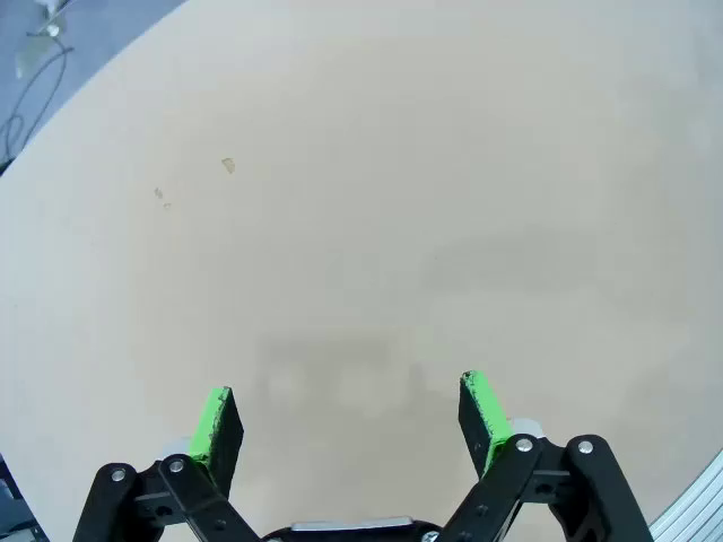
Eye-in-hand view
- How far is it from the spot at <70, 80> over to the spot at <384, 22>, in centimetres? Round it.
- 202 cm
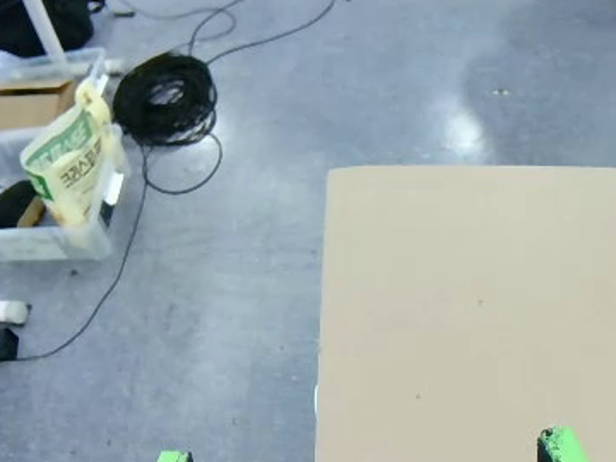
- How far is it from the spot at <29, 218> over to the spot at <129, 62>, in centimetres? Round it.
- 79 cm
